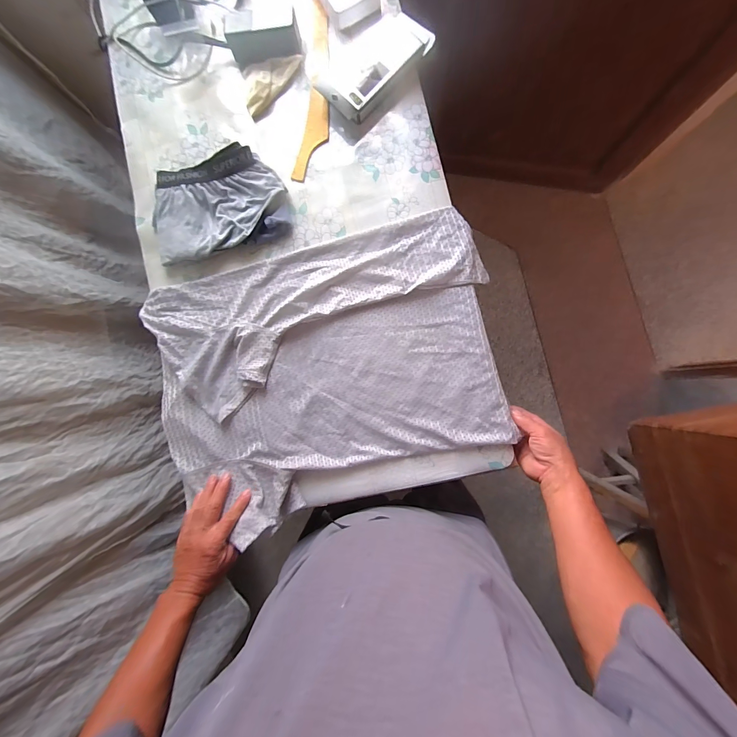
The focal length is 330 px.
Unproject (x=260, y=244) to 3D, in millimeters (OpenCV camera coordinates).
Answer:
(-206, -237, 636)

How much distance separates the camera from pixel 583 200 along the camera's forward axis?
141.6 cm

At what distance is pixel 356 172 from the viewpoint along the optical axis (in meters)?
0.629

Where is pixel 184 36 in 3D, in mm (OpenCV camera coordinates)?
(-364, -656, 656)

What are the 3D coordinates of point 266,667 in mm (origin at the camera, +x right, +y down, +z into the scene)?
(-78, 228, 253)

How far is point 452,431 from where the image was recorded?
0.569 meters

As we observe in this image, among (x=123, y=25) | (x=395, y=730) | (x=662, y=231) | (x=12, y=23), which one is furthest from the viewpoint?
(x=662, y=231)

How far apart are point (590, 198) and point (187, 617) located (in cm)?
185.9

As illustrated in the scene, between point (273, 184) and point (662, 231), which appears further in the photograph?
point (662, 231)

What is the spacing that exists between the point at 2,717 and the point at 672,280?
2256 mm

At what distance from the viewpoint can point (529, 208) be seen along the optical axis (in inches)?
56.85

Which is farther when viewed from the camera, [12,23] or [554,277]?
[554,277]

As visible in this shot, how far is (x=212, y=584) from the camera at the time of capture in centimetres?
50.4

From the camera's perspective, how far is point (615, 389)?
1.385 meters

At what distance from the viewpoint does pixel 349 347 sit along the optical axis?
0.598 meters

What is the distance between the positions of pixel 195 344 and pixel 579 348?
1442 mm

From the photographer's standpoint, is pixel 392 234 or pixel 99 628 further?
pixel 99 628

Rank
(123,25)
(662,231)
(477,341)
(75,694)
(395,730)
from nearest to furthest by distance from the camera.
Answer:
(395,730) < (477,341) < (75,694) < (123,25) < (662,231)

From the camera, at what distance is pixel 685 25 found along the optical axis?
0.824 m

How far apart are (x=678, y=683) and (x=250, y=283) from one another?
718 mm

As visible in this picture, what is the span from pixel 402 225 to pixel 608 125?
1.112 metres

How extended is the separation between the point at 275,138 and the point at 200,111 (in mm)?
168

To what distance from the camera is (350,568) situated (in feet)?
1.111
